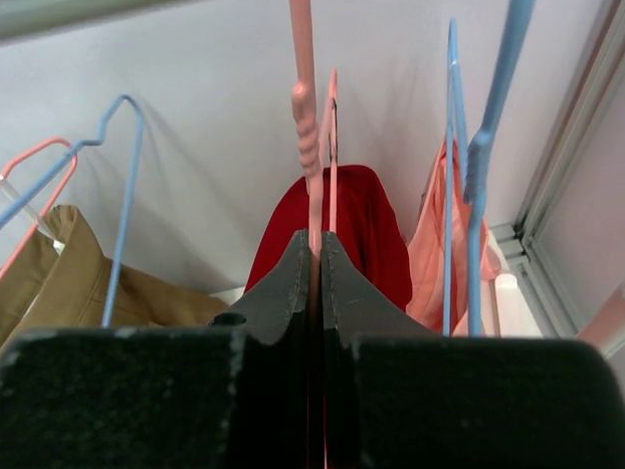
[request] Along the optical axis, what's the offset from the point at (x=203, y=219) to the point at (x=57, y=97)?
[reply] -4.9 inches
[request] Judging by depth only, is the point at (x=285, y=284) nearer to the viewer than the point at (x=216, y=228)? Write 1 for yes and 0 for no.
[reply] 1
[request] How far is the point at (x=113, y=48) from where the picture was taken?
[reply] 11.9 inches
